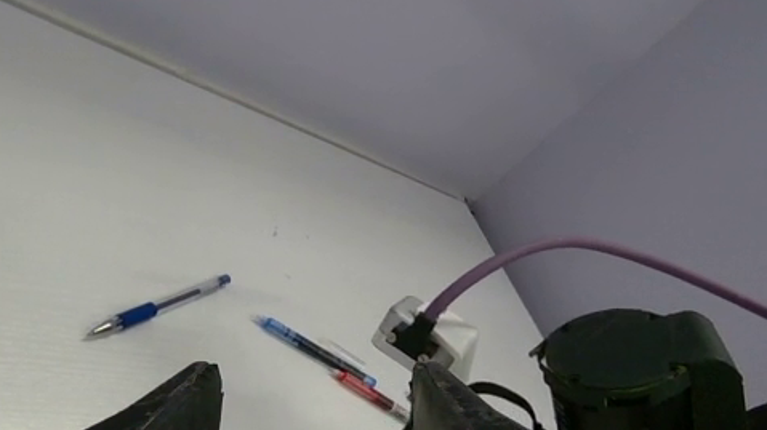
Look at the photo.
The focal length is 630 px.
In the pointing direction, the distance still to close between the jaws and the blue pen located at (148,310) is 17.5 centimeters.
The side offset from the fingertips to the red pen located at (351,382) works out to 1.6 centimeters right.
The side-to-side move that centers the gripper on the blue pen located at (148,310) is 11.9 centimeters left.
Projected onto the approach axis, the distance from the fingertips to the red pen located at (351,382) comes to 19.2 centimeters.
